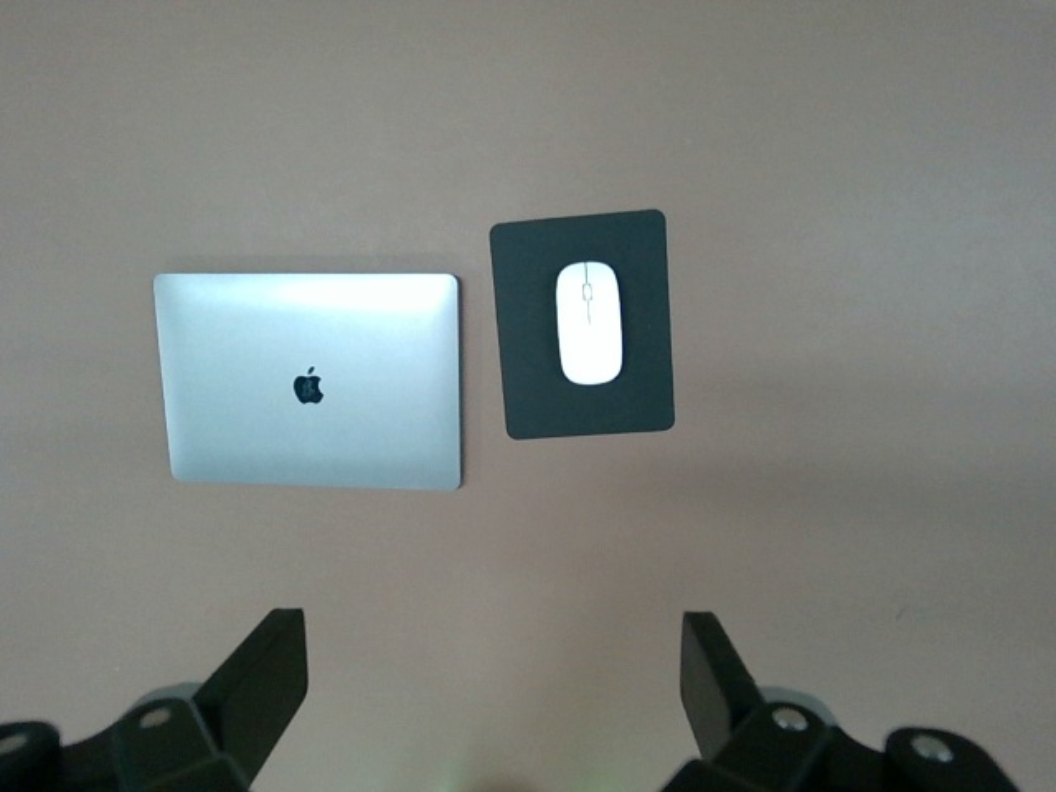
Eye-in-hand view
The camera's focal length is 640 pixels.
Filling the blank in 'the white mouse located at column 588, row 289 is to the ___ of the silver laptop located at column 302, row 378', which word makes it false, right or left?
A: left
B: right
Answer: A
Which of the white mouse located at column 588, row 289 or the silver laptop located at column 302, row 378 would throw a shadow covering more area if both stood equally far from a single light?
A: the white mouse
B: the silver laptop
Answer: B
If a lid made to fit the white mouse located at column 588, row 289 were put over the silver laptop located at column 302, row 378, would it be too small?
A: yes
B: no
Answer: A
